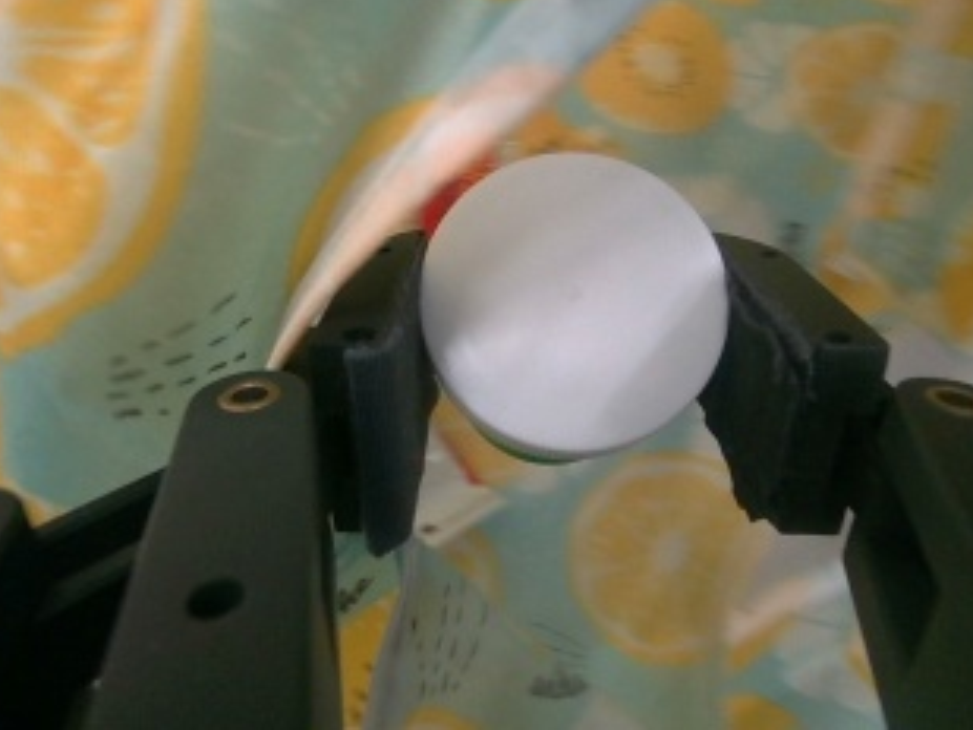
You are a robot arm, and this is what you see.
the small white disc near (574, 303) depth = 9.3 centimetres
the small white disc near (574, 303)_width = 4.4 centimetres
